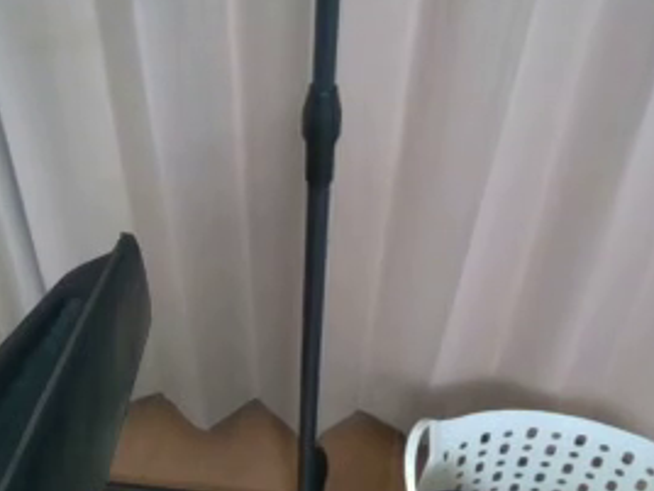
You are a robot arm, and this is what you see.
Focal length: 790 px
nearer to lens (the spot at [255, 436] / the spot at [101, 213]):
spot at [101, 213]
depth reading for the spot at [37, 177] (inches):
42
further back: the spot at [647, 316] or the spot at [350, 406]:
spot at [350, 406]
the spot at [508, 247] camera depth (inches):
44
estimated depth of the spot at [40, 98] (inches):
40
